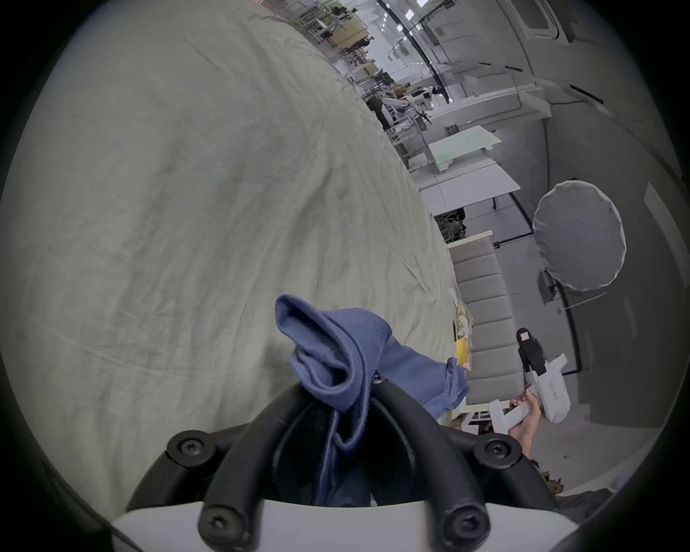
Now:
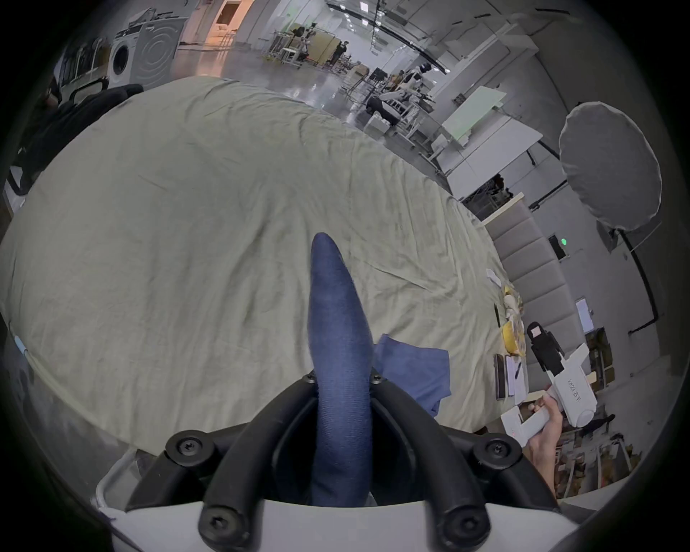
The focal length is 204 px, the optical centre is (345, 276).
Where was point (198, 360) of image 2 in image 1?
[239, 352]
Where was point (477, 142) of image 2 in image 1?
[454, 172]
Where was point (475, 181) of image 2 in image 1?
[442, 206]
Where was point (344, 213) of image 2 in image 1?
[380, 196]
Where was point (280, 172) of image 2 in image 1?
[334, 126]
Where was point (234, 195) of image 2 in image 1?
[296, 121]
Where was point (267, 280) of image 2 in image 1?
[332, 241]
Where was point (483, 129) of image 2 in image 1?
[465, 163]
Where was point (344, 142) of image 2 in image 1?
[371, 127]
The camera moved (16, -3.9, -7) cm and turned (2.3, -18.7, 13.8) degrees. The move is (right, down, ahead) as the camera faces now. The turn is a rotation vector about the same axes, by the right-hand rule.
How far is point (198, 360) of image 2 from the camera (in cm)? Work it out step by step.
In image 1: (239, 352)
Lens distortion: too large to triangulate
Depth by eye: about 18.9 cm
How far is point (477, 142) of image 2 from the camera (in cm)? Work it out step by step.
In image 1: (454, 172)
Lens distortion: too large to triangulate
Depth by eye: about 254.2 cm
